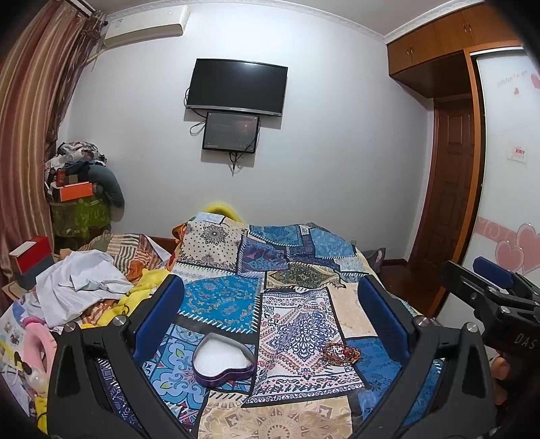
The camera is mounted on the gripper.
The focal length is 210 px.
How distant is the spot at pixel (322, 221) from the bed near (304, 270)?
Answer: around 118.4cm
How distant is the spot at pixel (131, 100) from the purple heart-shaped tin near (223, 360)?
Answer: around 188.7cm
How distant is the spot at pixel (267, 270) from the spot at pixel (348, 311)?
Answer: around 31.4cm
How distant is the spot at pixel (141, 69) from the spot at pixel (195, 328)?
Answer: around 194.8cm
